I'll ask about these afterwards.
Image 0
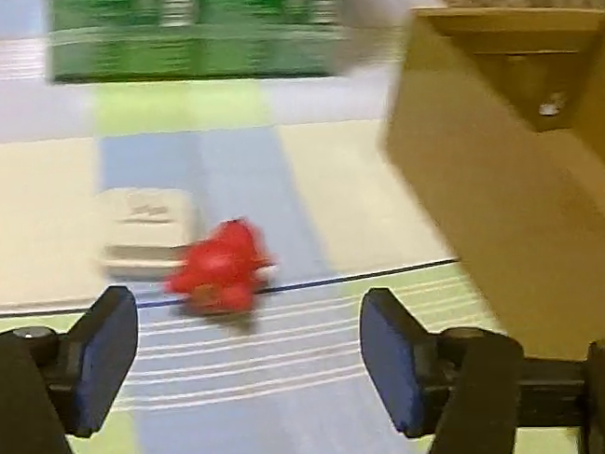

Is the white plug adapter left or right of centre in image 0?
left
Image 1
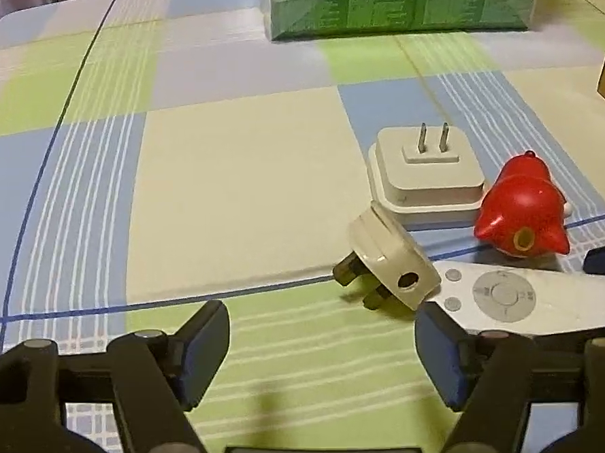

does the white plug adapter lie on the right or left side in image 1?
right
